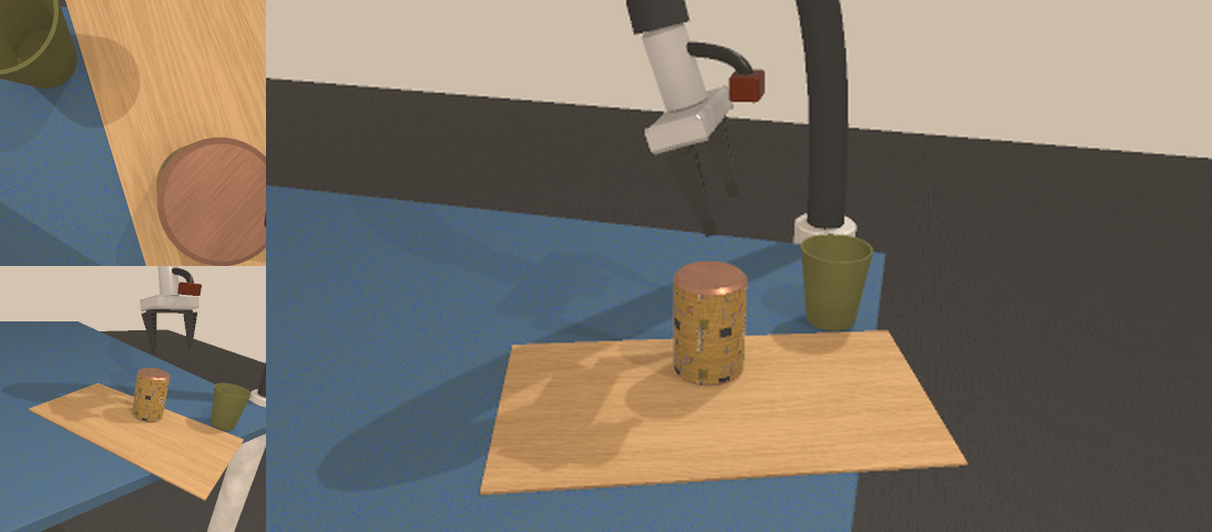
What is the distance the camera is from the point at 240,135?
272 mm

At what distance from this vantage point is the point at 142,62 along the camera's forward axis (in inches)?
11.24

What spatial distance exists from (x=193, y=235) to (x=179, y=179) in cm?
3.2

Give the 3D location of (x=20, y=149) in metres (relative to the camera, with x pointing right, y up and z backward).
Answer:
(-0.106, -0.015, -0.291)

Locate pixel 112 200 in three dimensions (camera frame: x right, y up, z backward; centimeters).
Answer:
(-1.9, -6.4, -28.0)

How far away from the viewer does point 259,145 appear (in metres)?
0.270

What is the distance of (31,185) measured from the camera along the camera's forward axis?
0.942 feet

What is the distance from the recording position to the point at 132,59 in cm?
28.7

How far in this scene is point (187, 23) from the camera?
0.935ft

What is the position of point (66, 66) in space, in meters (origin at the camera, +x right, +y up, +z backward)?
(-0.056, 0.056, -0.259)

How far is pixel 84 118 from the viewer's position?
288 mm

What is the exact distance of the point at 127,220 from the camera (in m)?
0.277

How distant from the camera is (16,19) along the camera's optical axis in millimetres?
267
